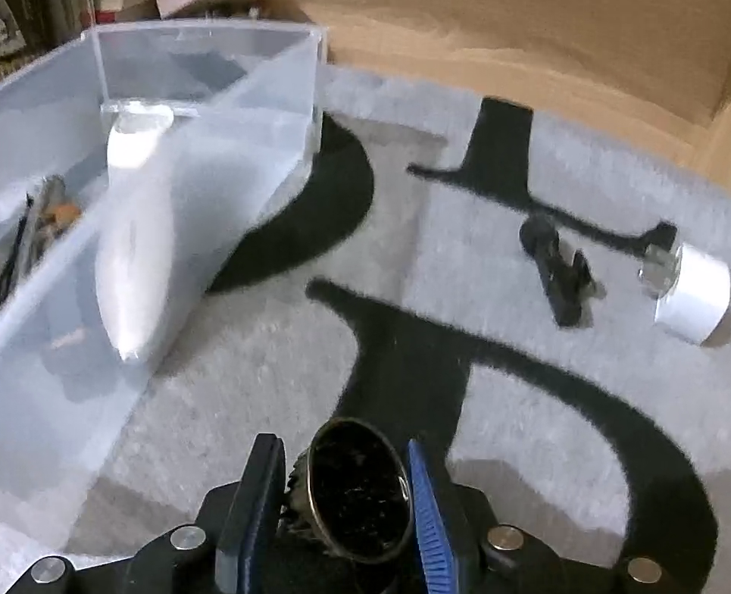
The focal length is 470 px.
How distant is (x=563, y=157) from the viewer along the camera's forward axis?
29.5 centimetres

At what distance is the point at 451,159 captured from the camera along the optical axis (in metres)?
0.28

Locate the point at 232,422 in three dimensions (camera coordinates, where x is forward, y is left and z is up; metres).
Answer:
(0.144, 0.043, -0.040)

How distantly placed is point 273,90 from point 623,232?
0.21m

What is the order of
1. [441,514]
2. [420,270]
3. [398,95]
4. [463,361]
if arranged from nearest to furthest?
[441,514], [463,361], [420,270], [398,95]

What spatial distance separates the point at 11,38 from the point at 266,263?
1.053 ft

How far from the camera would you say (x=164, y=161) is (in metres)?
0.12

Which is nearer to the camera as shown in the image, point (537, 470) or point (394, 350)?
point (537, 470)

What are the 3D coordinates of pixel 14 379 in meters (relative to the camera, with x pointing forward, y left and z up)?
(0.079, 0.075, -0.016)

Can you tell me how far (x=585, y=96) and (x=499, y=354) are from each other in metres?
0.31

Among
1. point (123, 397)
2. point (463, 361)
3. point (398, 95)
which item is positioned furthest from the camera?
point (398, 95)

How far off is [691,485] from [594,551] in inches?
2.21

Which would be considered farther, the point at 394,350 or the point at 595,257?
the point at 595,257

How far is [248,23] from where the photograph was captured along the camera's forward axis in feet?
0.73

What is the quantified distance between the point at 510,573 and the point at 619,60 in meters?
0.41

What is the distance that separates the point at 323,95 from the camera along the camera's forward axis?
12.74 inches

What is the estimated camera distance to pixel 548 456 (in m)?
0.15

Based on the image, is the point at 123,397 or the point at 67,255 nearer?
the point at 67,255

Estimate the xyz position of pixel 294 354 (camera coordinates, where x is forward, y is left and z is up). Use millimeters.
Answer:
(166, 26, -21)

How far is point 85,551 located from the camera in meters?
0.10

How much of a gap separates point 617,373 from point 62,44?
0.48 meters

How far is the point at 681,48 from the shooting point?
294 millimetres

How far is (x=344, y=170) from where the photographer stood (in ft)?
0.84
